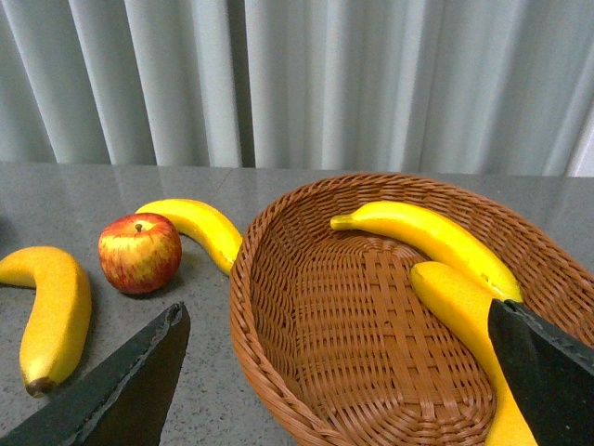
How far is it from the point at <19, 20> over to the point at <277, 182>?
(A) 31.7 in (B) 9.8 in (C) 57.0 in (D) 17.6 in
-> D
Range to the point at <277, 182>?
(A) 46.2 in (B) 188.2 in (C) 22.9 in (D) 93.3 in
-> C
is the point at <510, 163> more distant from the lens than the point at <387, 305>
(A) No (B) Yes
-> B
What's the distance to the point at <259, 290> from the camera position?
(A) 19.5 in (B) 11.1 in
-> B
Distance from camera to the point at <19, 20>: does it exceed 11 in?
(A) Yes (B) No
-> A
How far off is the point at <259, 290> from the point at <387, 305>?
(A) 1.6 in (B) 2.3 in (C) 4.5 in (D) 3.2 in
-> C
